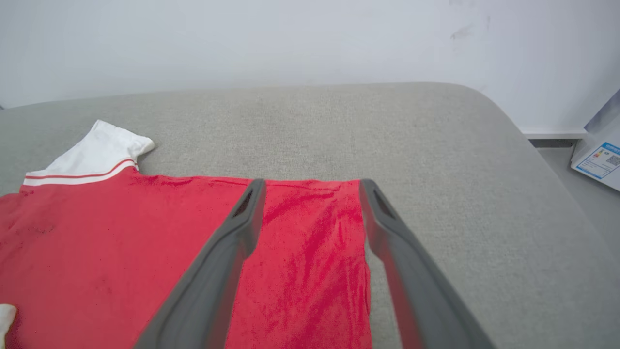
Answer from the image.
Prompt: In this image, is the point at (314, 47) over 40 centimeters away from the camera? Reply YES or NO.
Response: YES

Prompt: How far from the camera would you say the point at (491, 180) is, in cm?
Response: 27.5

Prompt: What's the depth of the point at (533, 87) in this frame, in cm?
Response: 61.0

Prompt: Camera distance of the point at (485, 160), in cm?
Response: 29.6

